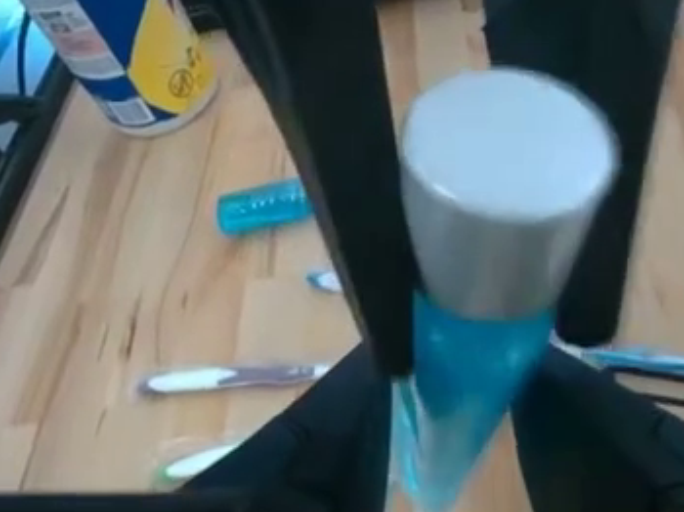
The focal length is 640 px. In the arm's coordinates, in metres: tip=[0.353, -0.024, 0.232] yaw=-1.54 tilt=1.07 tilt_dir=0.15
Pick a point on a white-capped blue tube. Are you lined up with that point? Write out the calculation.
White-capped blue tube: pixel (491, 255)
Where the gripper would land if lowered straight down: (455, 350)
Error right in the image ≈ 0.011 m
Error up in the image ≈ -0.016 m (measured in the arm's xy plane; from this camera angle, the point appears above the landing spot)
Image right, in the arm's axes = (cos(yaw), sin(yaw)) = (cos(-1.54), sin(-1.54)) = (0.031, -1.000)
Image up, in the arm's axes = (-sin(yaw), cos(yaw)) = (1.000, 0.031)
Move = error right × image right + error up × image up = 0.011 × (0.031, -1.000) + (-0.016) × (1.000, 0.031) = (-0.016, -0.011) m
New position = tip + move = (0.353, -0.024) + (-0.016, -0.011) = (0.337, -0.035) m
Length of the move = √((-0.016)² + (-0.011)²) = 0.019 m
Lined up (within 0.02 m)? 0.019 < 0.02, so yes
